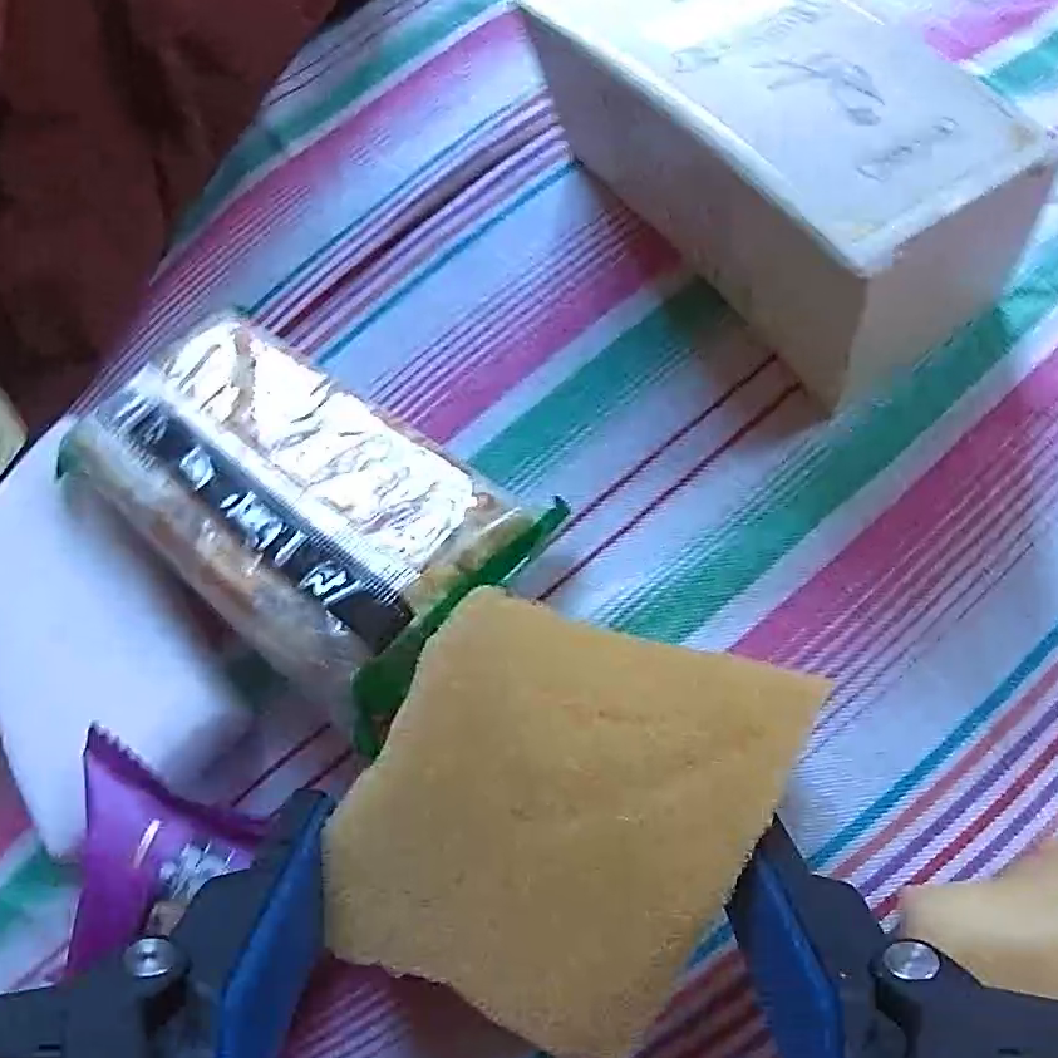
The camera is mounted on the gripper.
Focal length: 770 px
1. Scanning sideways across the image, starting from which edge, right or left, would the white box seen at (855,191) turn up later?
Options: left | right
left
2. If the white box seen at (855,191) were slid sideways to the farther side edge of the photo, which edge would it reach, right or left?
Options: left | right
left
